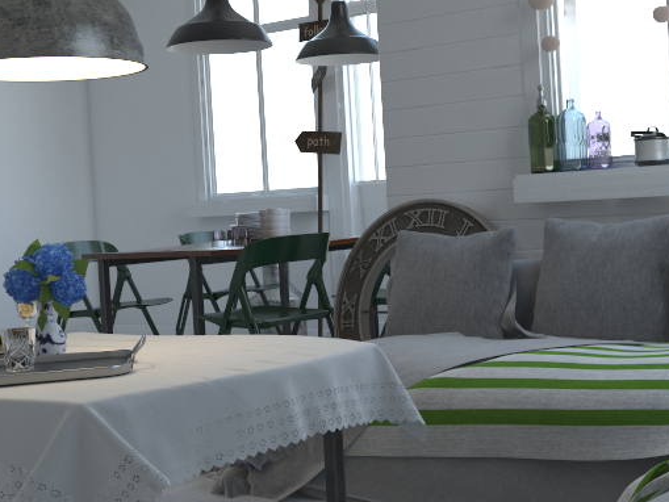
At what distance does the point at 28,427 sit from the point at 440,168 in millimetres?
3343

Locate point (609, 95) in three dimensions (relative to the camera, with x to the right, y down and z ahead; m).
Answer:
(1.27, -0.72, 5.29)

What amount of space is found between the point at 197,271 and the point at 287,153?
3.41 meters

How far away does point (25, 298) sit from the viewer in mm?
3487

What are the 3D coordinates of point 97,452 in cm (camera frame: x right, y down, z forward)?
(-55, 47, 277)

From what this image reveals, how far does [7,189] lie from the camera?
10482 millimetres

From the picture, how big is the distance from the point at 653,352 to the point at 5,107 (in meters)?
7.72

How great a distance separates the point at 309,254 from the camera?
616 centimetres

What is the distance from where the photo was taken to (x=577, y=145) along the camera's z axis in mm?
11236

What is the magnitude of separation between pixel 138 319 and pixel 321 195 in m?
2.69

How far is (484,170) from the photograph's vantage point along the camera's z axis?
18.6 feet

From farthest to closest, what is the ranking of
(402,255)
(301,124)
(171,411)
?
1. (301,124)
2. (402,255)
3. (171,411)

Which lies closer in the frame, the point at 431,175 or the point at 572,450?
the point at 572,450

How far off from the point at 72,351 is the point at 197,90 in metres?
6.60

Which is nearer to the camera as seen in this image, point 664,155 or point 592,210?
point 664,155

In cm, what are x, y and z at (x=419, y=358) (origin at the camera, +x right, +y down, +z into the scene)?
(33, 41, 450)

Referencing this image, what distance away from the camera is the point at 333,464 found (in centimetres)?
342

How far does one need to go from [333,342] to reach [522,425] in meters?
0.78

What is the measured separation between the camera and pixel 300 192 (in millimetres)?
9609

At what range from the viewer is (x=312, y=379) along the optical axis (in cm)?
328

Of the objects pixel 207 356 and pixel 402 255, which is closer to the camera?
pixel 207 356

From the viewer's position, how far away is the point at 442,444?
163 inches

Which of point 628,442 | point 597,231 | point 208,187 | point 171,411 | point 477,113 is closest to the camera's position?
point 171,411
